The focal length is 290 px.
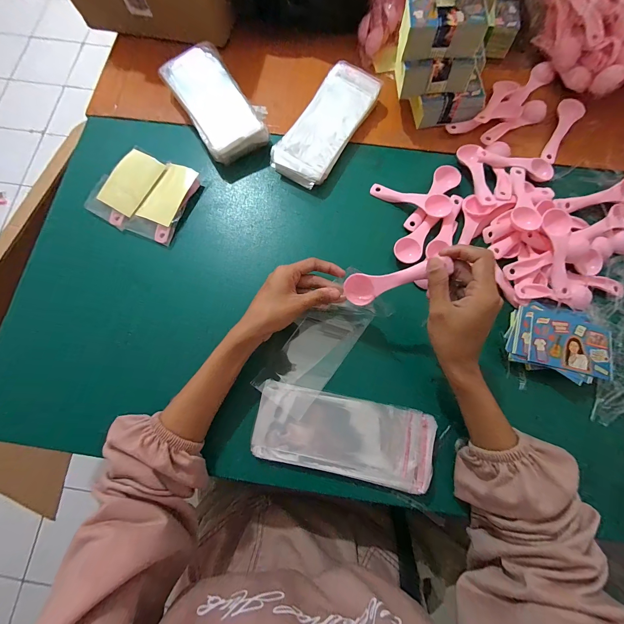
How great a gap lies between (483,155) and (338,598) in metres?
0.57

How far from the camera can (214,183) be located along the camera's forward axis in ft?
1.37

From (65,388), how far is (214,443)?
0.24 m

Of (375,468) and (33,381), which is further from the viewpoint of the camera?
(33,381)

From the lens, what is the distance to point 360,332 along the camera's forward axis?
0.37m

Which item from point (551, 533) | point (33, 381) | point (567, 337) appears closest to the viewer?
point (551, 533)

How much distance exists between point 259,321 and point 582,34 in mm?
610

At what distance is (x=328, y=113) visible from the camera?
1.389 ft

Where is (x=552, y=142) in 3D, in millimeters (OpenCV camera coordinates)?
(358, -252, 426)

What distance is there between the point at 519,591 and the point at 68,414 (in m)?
0.54

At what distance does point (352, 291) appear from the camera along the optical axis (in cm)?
32.6

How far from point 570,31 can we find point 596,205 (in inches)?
10.23

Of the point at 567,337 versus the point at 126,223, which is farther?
the point at 126,223

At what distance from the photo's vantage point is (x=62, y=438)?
393 millimetres

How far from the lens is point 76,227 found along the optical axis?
0.40m

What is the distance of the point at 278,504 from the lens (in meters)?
0.41

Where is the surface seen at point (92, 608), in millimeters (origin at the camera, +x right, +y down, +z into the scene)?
(-152, 205, 199)

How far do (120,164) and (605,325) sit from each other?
26.82 inches

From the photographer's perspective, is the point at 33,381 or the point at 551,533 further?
the point at 33,381

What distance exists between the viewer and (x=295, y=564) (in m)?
0.35

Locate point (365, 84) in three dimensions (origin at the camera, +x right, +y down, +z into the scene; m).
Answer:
(0.078, -0.333, 0.420)

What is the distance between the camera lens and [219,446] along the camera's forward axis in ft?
1.07

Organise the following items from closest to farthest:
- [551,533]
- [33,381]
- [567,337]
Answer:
[551,533] < [567,337] < [33,381]
